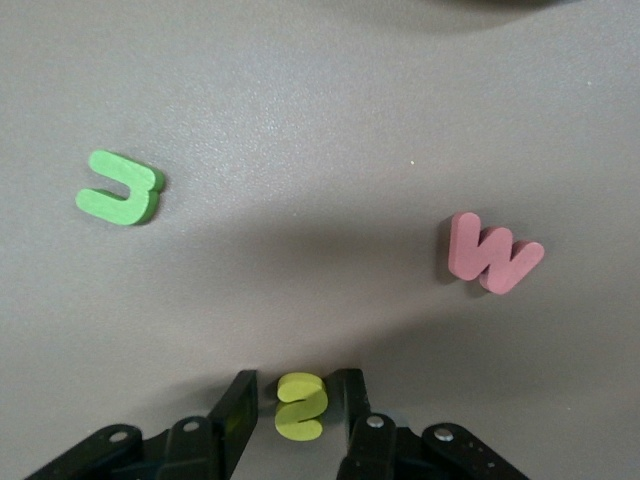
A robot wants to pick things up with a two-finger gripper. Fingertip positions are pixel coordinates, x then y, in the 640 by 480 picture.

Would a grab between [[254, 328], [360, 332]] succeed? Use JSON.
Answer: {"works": false, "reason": "misses"}

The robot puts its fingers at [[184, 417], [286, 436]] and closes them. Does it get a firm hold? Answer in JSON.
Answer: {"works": false, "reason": "finger_hits_object"}

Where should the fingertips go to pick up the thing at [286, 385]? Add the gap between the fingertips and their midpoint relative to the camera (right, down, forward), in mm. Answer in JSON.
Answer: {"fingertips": [[248, 397], [353, 409]], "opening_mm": 42, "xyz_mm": [-9, 63, 154]}

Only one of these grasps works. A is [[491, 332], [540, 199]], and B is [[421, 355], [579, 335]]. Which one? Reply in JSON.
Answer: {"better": "A", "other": "misses"}

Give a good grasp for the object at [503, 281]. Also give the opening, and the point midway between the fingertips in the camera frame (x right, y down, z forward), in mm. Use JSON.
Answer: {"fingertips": [[461, 310], [510, 201]], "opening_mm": 46, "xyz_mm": [63, 5, 149]}

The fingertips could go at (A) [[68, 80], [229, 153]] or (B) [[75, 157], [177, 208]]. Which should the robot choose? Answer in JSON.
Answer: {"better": "B", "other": "misses"}

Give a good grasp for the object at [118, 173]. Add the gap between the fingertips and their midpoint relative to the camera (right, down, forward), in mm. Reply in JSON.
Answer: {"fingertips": [[61, 167], [186, 212]], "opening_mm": 48, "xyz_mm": [-72, -20, 141]}

